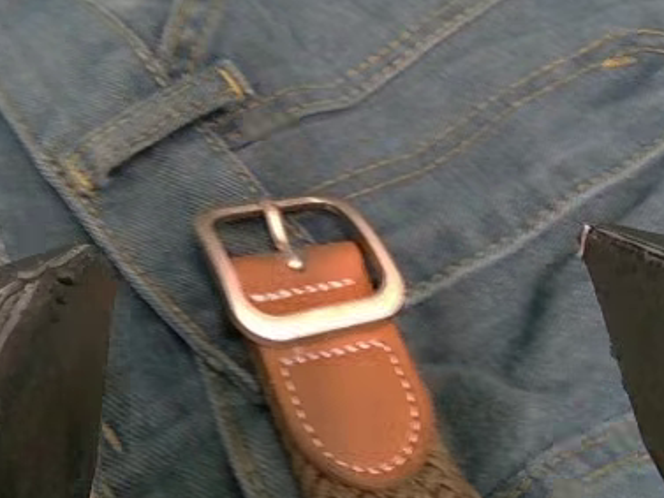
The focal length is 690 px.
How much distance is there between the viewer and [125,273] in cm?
17.2

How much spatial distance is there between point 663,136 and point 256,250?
0.117 meters

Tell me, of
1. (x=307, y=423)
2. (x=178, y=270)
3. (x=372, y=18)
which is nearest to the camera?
(x=307, y=423)

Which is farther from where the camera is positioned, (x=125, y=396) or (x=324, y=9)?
(x=324, y=9)

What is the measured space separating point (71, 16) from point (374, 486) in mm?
165

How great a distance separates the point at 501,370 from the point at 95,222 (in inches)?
4.21

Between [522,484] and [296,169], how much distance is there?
0.315 feet

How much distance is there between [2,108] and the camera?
19.0cm

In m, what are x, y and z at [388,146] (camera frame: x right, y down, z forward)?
(0.016, -0.029, 0.196)

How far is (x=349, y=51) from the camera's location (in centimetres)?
21.5

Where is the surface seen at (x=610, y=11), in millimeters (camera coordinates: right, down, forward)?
(87, -75, 219)

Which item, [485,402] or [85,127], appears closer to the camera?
[485,402]

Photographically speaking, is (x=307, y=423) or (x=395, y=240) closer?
(x=307, y=423)

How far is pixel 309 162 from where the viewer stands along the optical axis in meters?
0.192

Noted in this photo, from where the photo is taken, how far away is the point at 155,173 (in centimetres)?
18.3

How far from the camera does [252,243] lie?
0.173 m

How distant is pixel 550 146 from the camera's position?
7.64 inches

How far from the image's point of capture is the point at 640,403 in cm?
9.1

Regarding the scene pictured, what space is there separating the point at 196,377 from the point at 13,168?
0.272 feet

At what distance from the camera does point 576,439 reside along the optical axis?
0.517 feet

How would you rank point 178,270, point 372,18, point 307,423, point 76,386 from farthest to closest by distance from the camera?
1. point 372,18
2. point 178,270
3. point 307,423
4. point 76,386

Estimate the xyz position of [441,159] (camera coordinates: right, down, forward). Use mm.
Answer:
(30, -25, 194)

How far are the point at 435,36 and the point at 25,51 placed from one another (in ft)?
0.413
